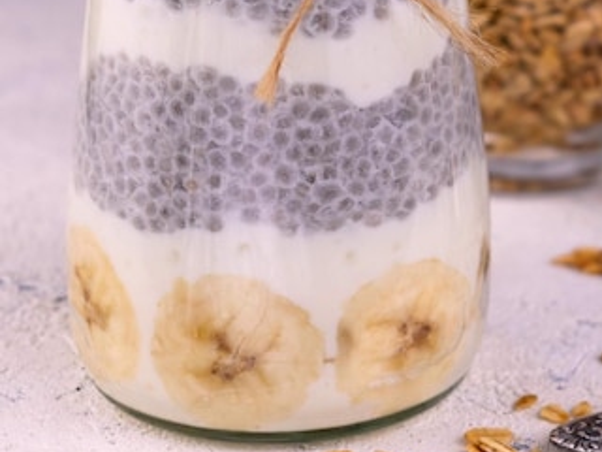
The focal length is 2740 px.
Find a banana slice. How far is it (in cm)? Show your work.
Location: (234, 351)
Edge pixels: (157, 317), (309, 385)
Size in the image = √((309 − 157)² + (385 − 317)²) = 167 px
True size ≈ 3.0 cm
Depth = focal length × true size / size in the image = 2740 × 3.0 / 167 = 49.2 cm
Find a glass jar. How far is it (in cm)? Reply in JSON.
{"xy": [277, 129], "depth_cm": 48.4}
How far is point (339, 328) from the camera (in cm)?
49.3
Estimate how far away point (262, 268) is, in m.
0.487
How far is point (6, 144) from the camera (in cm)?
67.3
